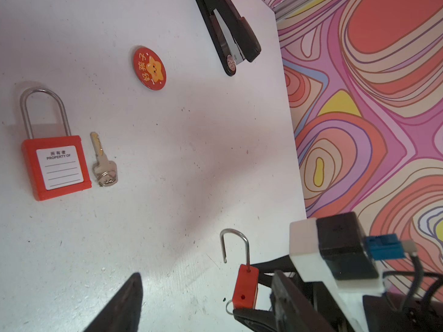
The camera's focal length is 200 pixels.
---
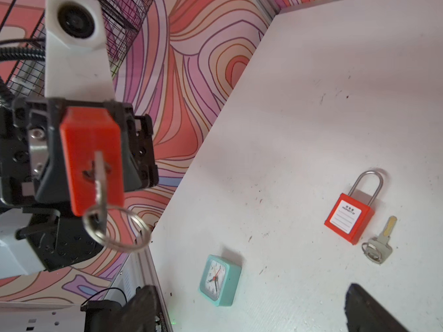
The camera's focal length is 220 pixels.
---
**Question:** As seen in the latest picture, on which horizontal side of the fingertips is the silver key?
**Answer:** right

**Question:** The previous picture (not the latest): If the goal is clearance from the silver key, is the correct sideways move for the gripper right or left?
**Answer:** right

